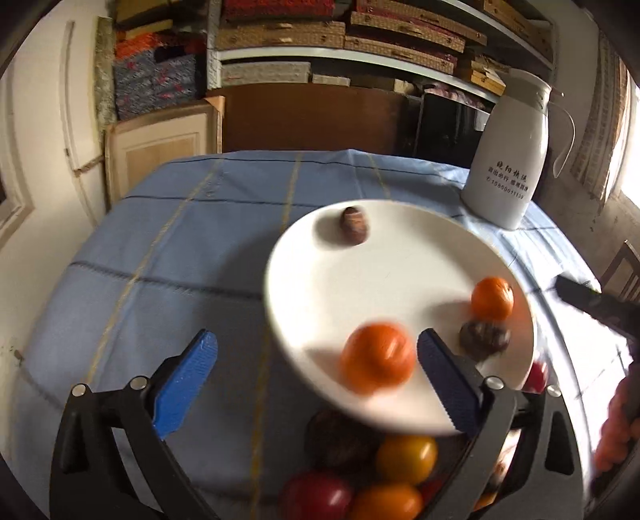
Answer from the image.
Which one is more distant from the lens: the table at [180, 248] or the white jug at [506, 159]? The white jug is deeper.
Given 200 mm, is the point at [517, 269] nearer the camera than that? no
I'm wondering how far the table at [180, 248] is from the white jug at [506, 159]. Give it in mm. Straight line: 496 mm.
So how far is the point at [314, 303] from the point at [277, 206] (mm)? Estimated: 174 mm.
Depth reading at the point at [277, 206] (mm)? 326 mm or so.
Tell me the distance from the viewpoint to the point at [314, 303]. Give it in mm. Looks like 202 mm.
